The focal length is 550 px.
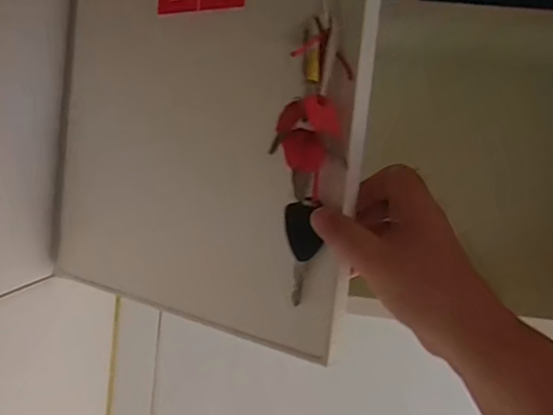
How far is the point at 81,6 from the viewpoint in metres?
0.515

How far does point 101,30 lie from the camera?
501 mm

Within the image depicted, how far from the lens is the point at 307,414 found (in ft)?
2.888

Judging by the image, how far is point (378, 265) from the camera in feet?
1.089

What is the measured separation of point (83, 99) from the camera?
523 mm

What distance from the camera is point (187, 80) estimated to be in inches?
19.18

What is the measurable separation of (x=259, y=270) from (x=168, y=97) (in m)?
0.176

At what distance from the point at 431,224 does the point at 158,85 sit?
0.934 ft

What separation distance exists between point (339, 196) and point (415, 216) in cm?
5.0

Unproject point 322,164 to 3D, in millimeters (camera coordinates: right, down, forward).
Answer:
(30, -28, 355)

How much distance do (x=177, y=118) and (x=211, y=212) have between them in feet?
0.297

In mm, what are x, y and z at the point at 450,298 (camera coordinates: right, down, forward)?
(98, 51, 309)

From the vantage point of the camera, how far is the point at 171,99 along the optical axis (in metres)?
0.496

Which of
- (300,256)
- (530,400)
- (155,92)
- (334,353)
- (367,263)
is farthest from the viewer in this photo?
(334,353)

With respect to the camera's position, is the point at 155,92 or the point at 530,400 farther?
the point at 155,92

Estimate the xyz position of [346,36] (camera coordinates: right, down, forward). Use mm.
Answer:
(46, -112, 360)

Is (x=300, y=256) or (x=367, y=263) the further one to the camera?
(x=300, y=256)

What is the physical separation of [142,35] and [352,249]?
0.932ft

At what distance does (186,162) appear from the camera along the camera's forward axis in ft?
1.651

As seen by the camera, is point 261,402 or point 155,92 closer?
point 155,92

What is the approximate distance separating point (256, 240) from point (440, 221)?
0.186m

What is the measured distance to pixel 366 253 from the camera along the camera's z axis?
0.337 metres

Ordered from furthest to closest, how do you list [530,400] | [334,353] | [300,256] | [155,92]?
[334,353]
[155,92]
[300,256]
[530,400]
